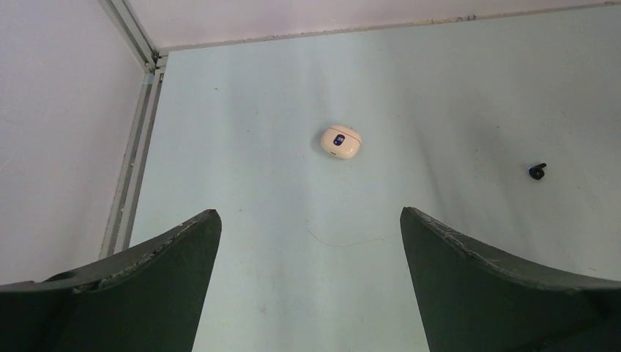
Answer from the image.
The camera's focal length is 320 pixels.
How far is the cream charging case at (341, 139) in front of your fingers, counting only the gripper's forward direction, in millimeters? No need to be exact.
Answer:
238
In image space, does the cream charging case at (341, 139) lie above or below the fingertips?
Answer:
above
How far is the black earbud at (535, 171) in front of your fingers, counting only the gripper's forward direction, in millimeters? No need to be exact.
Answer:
188
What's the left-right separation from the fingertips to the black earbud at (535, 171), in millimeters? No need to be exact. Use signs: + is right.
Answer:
+296
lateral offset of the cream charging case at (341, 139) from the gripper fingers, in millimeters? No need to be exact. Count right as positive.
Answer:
+42
